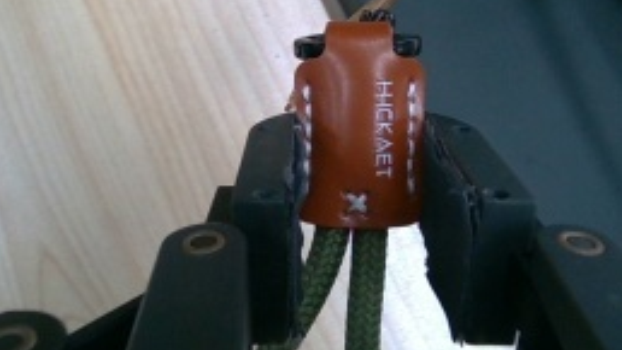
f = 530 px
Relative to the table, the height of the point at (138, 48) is 0.0 centimetres.
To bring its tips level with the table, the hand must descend 12.8 centimetres.
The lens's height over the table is 23.8 centimetres.
